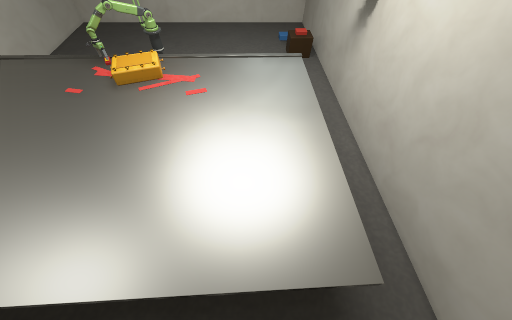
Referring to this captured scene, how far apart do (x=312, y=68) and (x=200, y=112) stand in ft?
8.453

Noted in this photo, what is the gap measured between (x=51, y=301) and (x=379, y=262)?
6.898 ft

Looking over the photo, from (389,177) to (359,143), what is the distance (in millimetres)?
626

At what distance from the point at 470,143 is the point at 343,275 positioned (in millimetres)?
1104

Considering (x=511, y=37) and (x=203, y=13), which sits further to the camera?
(x=203, y=13)

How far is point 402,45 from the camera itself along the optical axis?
5.983 feet

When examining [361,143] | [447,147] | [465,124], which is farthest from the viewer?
[361,143]

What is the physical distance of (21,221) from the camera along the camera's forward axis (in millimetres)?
1184

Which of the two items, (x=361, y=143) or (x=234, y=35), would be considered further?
(x=234, y=35)

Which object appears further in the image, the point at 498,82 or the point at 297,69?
the point at 297,69

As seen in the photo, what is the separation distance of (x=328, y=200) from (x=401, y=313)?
1113 mm

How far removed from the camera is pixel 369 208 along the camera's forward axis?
6.860 ft

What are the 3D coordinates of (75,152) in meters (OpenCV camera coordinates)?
(-1.223, -0.051, 1.482)

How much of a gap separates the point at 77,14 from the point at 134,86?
4148mm

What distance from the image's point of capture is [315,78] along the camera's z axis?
3436 millimetres

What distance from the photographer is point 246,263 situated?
1.078m

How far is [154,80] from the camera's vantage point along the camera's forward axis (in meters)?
2.016

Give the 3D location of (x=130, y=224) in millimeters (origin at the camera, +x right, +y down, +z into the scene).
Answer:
(-681, 350, 1186)

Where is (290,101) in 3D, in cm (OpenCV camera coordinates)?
(29.5, -50.0, 186.7)

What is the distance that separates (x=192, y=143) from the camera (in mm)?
1553

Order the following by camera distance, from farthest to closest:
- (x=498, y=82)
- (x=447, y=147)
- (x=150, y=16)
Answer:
(x=150, y=16) > (x=447, y=147) > (x=498, y=82)

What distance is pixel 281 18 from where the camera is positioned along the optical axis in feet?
15.403

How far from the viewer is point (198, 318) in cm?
154.5
